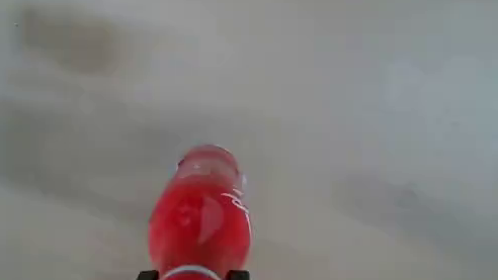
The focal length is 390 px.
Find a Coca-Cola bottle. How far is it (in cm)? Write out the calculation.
Location: (199, 235)
Endpoints: (151, 259), (245, 261)
Apparent size = √((245 - 151)² + (261 - 259)²) = 94 px
Real size ≈ 4.1 cm
Depth = focal length · real size / apparent size = 390 · 4.1 / 94 = 17.0 cm
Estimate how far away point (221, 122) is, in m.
0.507
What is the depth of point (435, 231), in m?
0.456
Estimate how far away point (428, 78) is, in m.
0.440
